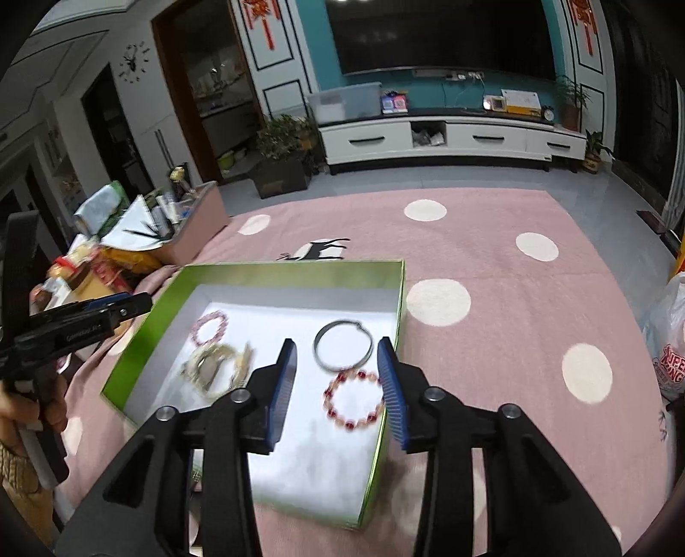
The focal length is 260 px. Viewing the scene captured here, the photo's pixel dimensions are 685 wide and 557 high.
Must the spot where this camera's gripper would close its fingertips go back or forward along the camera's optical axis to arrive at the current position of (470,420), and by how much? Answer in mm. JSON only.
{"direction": "back", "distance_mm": 66}

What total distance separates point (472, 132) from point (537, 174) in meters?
0.576

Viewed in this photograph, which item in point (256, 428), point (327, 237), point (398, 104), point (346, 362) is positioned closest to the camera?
point (256, 428)

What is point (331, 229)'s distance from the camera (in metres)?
0.430

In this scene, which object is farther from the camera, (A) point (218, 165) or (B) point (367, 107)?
(A) point (218, 165)

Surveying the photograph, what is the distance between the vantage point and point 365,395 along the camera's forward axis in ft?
0.695

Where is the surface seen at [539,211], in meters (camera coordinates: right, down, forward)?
(0.351, -0.116, 0.354)

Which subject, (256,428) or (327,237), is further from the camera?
(327,237)

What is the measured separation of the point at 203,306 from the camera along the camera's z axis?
1.098 ft

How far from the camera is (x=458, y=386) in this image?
0.655 ft

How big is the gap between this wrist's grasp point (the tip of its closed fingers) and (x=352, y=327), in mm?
143

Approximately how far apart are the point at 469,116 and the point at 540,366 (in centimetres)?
170.0

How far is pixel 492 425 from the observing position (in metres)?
0.065

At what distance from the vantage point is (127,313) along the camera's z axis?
16.8 centimetres

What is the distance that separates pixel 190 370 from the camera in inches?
8.75

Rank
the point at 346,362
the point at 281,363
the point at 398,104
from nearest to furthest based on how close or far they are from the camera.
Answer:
the point at 281,363
the point at 346,362
the point at 398,104

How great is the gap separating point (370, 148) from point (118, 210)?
1516mm

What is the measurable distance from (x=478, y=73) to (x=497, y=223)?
5.903ft

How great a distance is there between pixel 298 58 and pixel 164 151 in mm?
1713

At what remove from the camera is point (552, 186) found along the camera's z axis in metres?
1.222

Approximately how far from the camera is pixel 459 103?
1484 mm

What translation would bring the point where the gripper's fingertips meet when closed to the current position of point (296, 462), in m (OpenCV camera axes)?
(-0.036, 0.115, 0.047)

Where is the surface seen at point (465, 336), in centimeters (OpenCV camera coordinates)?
(12.4, 5.7, 23.4)

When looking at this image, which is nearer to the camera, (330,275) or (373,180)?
(330,275)

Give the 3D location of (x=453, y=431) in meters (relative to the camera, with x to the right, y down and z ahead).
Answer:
(0.032, 0.043, 0.060)

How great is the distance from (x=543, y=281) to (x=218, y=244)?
0.543m

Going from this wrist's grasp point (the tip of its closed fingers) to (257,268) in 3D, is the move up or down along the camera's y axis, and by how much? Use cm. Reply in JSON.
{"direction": "up", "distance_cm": 4.8}
